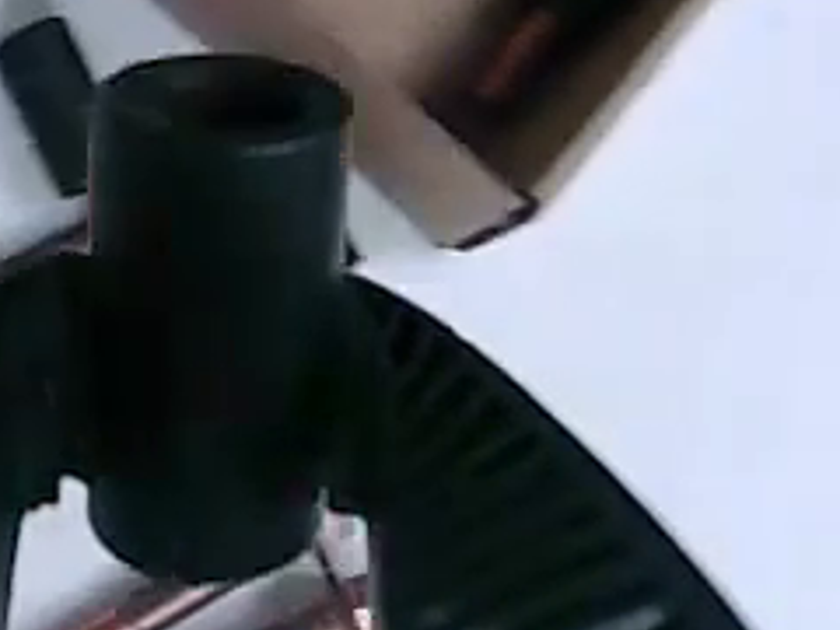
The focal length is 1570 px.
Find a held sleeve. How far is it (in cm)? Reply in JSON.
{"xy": [218, 180], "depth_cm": 11.9}
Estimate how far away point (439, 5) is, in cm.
33.6
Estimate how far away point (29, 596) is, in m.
0.299
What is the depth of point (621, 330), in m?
0.328
